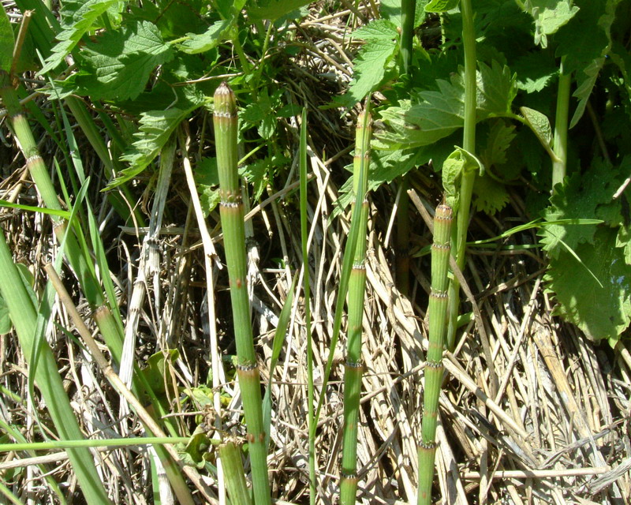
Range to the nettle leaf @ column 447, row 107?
The nettle leaf @ column 447, row 107 sits about 0.486 m away.

